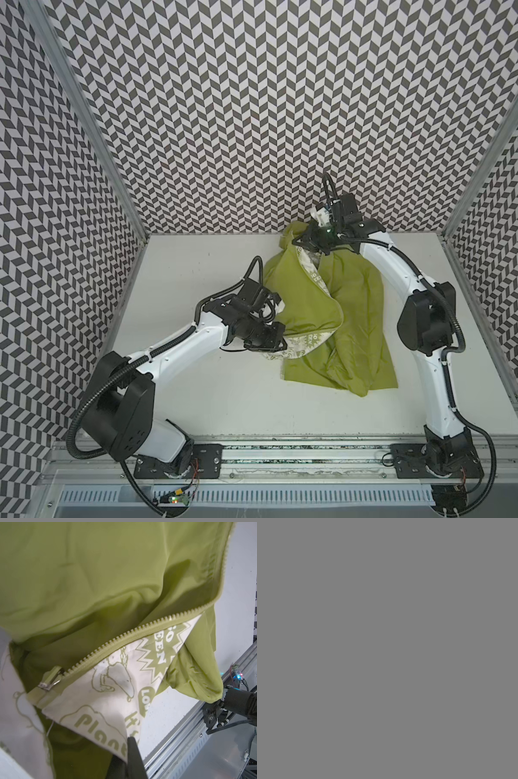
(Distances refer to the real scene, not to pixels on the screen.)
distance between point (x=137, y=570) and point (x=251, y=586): 51.2 centimeters
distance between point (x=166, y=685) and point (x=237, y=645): 35.5 centimeters
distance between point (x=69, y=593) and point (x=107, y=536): 5.4 centimeters
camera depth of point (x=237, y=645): 47.6 centimeters
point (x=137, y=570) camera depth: 14.1 centimeters
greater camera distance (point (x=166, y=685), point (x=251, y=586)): Point (x=251, y=586)
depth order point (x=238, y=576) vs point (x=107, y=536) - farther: Point (x=238, y=576)
